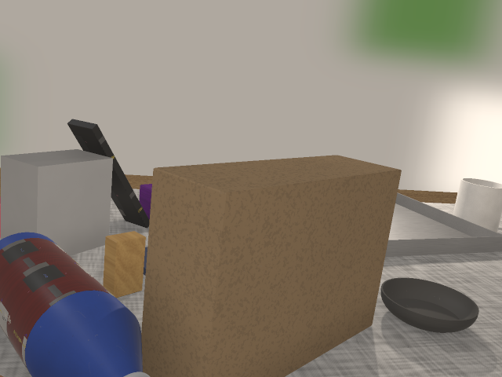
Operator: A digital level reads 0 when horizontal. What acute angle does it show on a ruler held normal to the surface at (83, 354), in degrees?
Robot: approximately 41 degrees
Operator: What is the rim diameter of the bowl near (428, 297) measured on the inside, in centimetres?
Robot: approximately 8.8 centimeters
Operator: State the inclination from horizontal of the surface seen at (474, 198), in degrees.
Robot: approximately 90 degrees
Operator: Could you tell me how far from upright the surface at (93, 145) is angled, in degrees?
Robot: approximately 37 degrees
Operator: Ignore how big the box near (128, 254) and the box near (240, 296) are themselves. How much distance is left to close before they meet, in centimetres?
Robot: approximately 10.7 centimeters
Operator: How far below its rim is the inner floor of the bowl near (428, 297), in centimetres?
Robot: approximately 1.8 centimeters
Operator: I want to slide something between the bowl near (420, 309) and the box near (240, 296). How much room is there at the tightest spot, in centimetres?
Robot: approximately 1.9 centimeters
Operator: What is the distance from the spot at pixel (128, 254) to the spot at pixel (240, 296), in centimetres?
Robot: approximately 18.2 centimeters
